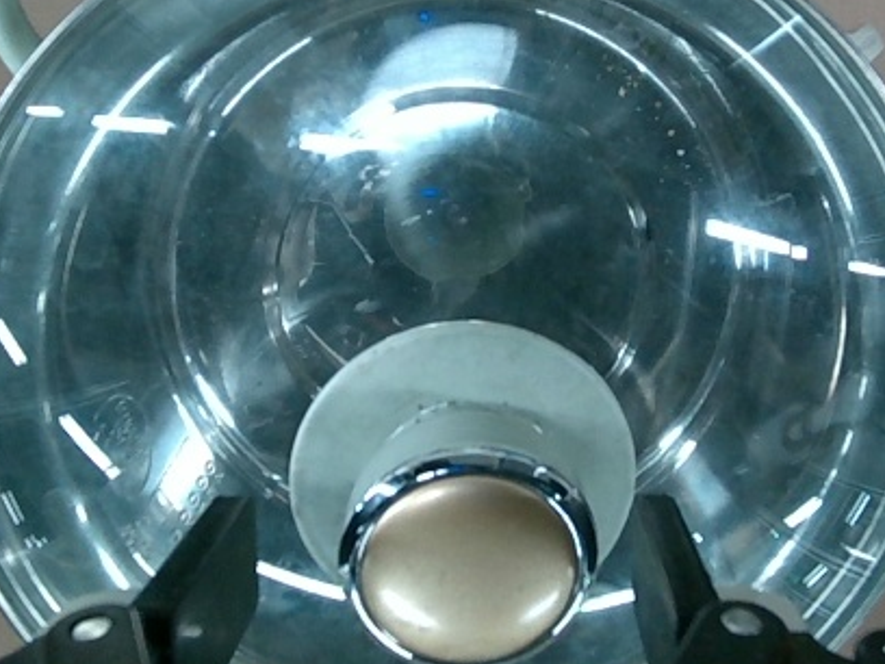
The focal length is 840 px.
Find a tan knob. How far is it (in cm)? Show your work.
Position in the image: (469, 576)
Edges: (358, 570), (580, 570)
Span in pixels = 580 - 358 = 222 px
True span ~ 3.8 cm
Depth = focal length * true span / span in pixels = 840 * 3.8 / 222 = 14.4 cm
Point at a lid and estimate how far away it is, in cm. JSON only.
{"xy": [382, 105], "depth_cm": 23.1}
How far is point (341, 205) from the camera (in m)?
0.247
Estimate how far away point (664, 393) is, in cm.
23.8
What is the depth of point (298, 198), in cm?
24.5
